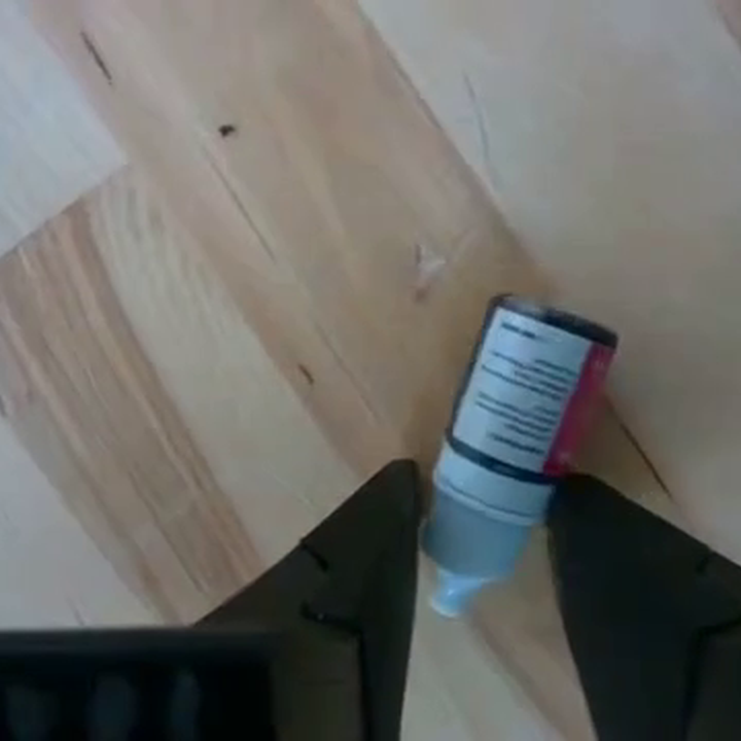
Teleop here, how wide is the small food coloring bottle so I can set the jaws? 0.7 inches.
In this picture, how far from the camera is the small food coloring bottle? 3.5 inches.
